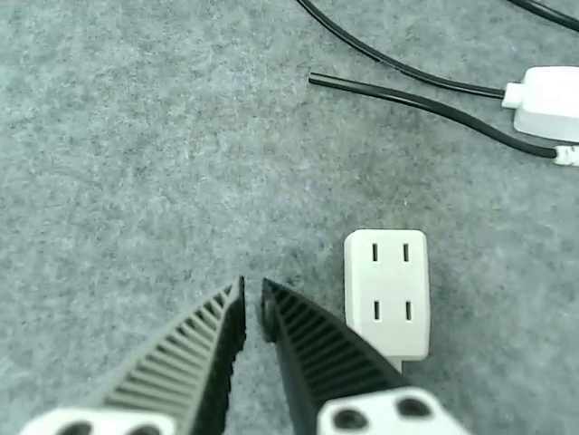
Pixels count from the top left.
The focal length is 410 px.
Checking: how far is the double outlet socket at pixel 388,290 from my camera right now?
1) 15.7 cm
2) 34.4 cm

1

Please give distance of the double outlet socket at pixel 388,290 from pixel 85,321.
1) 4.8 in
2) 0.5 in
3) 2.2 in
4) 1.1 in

1

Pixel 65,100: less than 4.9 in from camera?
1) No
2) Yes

1

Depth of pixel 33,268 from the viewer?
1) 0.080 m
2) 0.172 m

2

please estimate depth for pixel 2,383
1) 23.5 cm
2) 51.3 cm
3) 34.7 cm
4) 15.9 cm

4

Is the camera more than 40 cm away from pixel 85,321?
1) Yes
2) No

2

